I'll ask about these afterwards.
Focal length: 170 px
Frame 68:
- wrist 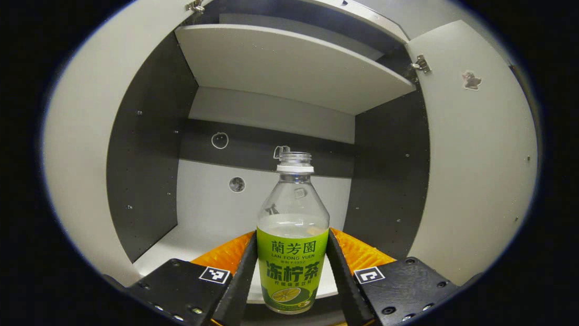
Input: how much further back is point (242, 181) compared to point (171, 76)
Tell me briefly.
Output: 0.176 meters, approximately.
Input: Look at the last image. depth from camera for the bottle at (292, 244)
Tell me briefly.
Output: Looks like 0.106 meters.
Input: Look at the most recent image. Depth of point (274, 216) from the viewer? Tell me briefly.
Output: It's 0.119 meters away.
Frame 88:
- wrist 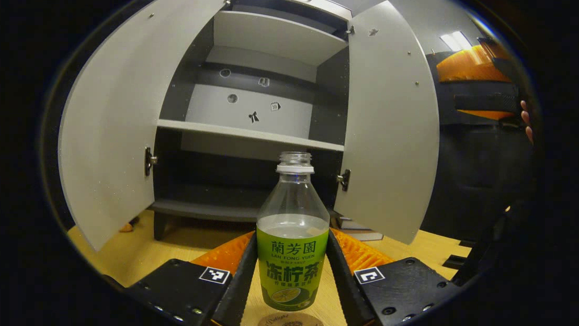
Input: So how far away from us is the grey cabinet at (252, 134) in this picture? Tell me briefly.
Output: It's roughly 0.328 meters from the lens.
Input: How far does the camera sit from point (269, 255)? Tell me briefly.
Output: That's 0.111 meters.
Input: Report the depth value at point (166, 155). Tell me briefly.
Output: Around 0.332 meters.
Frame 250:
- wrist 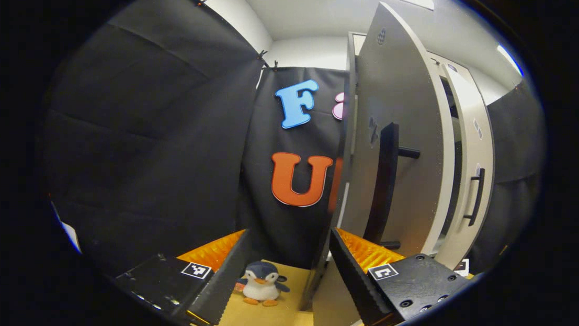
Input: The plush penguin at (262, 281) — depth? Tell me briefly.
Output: It's roughly 0.355 meters from the lens.
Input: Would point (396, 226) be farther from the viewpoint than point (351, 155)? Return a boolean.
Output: False
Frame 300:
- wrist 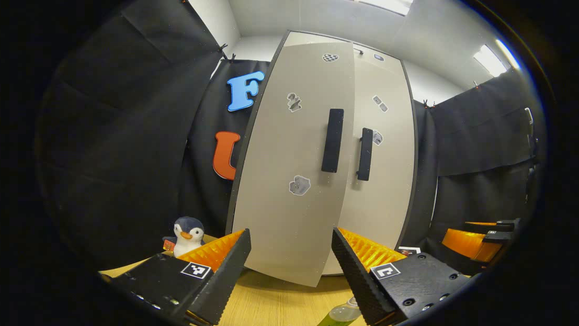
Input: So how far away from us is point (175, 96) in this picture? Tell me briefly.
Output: I'd say 0.634 meters.
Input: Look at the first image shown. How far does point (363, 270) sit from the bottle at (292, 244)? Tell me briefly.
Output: ~0.054 meters
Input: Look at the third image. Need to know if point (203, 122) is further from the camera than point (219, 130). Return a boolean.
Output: False
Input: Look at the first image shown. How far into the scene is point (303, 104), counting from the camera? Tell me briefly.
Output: Somewhere near 0.422 meters.
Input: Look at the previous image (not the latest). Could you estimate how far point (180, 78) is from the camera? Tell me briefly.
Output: It's 0.427 meters away.
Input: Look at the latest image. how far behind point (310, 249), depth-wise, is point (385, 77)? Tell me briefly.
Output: About 0.129 meters.
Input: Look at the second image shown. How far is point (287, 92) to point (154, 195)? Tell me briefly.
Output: roughly 0.586 meters
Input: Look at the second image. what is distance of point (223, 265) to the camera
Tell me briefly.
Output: Somewhere near 0.084 meters.
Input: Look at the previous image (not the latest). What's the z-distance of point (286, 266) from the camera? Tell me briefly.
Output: 0.606 meters, roughly.
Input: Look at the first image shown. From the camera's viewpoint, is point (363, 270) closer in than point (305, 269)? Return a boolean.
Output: True
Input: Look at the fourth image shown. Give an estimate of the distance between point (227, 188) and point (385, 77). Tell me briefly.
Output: 0.926 meters
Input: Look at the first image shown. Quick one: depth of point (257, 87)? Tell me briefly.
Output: Approximately 0.368 meters.
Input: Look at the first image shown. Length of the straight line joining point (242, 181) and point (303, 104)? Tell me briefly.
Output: 0.273 meters
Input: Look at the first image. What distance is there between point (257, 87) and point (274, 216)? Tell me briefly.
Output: The distance is about 0.363 meters.
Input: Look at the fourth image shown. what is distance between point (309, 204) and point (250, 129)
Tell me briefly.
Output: 0.250 meters
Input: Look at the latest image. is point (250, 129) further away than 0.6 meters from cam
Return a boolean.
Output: False
